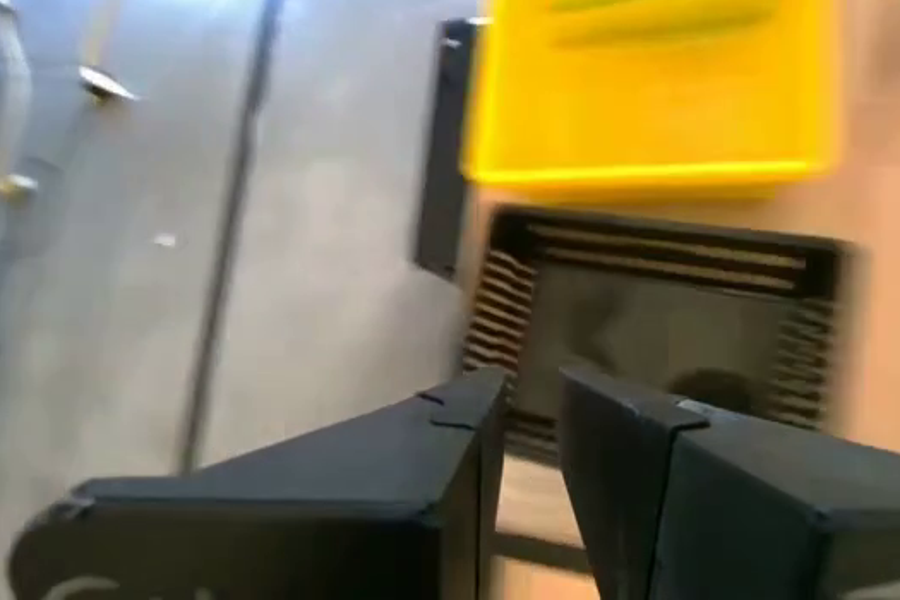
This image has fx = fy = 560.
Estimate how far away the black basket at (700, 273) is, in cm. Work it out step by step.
True size ≈ 16.1 cm
Edge pixels: (468, 326), (831, 365)
Size in pixels = √((831 − 468)² + (365 − 326)²) = 365 px
Distance = focal length × true size / size in pixels = 560 × 16.1 / 365 = 24.7 cm
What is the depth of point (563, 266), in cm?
30.7
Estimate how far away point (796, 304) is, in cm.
25.7
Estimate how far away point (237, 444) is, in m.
1.557
